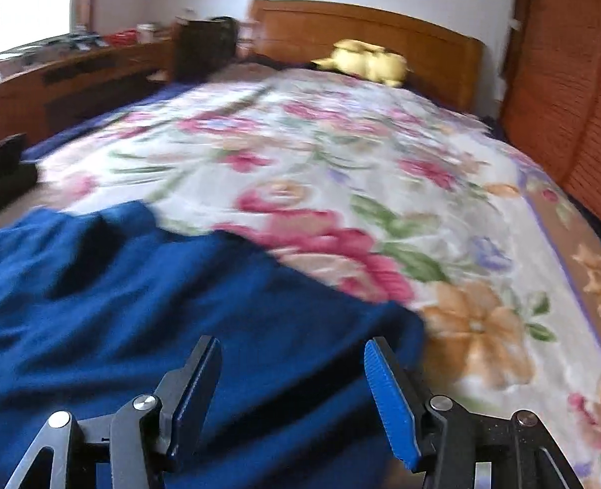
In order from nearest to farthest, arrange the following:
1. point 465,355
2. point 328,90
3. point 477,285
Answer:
point 465,355, point 477,285, point 328,90

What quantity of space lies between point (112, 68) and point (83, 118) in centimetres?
30.1

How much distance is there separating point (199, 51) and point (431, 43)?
1.219 m

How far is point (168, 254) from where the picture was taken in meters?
0.308

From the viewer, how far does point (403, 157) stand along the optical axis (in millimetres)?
666

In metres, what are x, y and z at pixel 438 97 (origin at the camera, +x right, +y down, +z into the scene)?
(0.765, -0.828, 1.478)

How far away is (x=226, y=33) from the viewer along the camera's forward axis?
1.405 m

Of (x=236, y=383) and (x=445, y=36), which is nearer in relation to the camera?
(x=236, y=383)

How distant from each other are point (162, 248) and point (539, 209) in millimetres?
664

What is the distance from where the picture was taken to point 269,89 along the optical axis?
1.152m

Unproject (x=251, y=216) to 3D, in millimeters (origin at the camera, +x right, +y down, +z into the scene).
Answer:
(-65, -37, 412)

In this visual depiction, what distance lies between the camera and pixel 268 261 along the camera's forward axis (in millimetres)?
319

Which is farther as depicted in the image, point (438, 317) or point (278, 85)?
point (278, 85)

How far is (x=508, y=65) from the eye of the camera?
125.4 centimetres

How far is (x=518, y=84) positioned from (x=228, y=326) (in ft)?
5.250

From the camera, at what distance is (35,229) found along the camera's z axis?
11.84 inches

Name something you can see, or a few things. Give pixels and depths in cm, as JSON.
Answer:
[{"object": "floral blanket", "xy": [395, 164], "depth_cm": 62.6}]

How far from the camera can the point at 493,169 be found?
655 mm
